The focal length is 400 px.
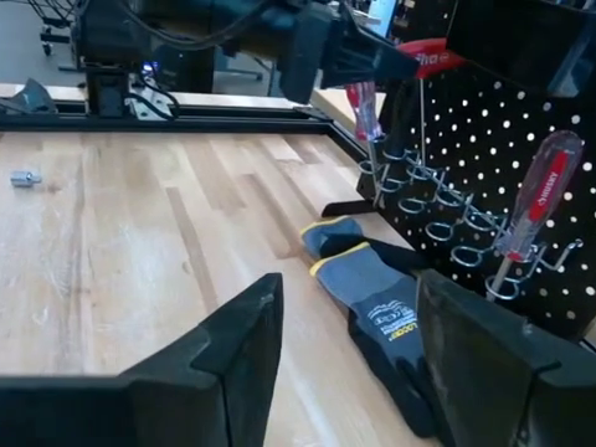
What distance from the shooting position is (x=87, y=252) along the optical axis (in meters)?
0.39

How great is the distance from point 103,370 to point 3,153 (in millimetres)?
359

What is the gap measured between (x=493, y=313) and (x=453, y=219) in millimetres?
331

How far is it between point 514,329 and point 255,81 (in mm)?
3448

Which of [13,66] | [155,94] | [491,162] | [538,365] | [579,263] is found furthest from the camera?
[13,66]

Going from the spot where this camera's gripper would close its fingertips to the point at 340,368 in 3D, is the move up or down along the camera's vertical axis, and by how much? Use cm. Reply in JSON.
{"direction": "down", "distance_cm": 10.0}

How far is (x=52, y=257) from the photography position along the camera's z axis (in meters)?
0.37

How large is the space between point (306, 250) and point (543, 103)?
264mm

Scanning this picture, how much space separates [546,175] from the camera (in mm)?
248

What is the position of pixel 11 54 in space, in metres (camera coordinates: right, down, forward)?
(-1.927, -1.144, 2.758)

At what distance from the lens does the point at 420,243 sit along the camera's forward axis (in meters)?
0.44

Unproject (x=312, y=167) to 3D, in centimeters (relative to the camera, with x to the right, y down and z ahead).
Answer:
(2.3, -8.8, 62.9)

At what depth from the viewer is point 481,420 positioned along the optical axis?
75mm

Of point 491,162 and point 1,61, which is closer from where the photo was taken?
point 491,162

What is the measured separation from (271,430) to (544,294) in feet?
0.78

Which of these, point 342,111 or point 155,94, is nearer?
point 155,94

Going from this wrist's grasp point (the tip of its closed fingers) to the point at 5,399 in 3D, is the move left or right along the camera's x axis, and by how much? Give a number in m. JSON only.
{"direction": "left", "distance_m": 0.039}

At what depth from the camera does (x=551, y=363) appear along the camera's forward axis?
59 millimetres

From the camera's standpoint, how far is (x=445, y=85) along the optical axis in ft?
1.29

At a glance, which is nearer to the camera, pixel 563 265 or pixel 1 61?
pixel 563 265

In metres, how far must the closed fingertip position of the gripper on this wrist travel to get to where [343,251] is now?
0.33

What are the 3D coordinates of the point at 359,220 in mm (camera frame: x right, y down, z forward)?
(80, -4, 517)

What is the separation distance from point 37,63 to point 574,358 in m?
3.35

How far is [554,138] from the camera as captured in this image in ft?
0.80

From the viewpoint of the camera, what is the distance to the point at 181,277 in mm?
381

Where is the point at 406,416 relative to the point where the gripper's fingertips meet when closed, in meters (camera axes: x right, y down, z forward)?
(0.066, 0.125, 0.187)

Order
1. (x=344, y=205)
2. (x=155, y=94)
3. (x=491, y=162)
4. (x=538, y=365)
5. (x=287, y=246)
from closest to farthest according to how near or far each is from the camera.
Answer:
(x=538, y=365) → (x=491, y=162) → (x=287, y=246) → (x=344, y=205) → (x=155, y=94)
